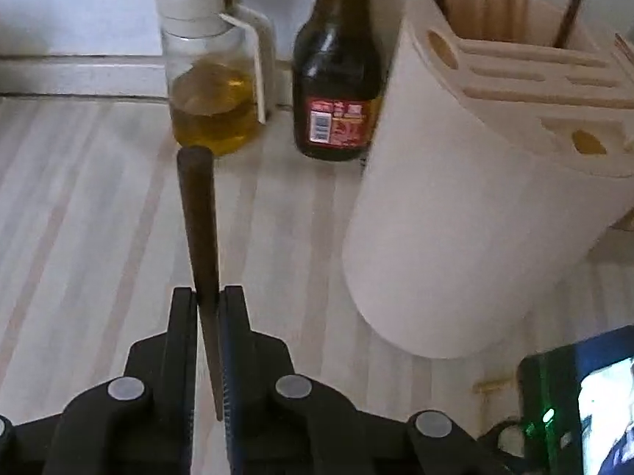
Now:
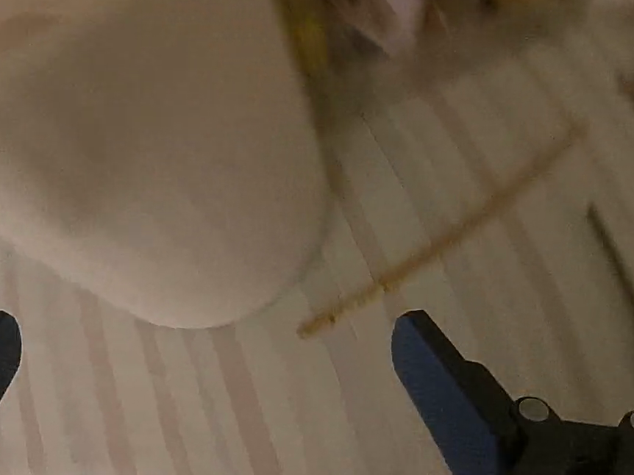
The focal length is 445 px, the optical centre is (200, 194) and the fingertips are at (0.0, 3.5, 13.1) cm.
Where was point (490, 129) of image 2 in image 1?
[616, 303]
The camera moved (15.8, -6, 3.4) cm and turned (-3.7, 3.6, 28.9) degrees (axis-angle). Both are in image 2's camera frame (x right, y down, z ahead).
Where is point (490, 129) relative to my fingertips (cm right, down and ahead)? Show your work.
Match in image 1: (616, 303)
Lens distortion: too large to triangulate
Depth ≈ 23.7 cm
Right of the camera ≈ 18.4 cm
Down from the camera ≈ -4.1 cm
From the fingertips = (right, down, depth) - fingertips = (18.4, -4.1, 23.7) - (0.0, 3.5, 13.1) = (18.4, -7.6, 10.6) cm
Would closing now pinch that exact spot? no
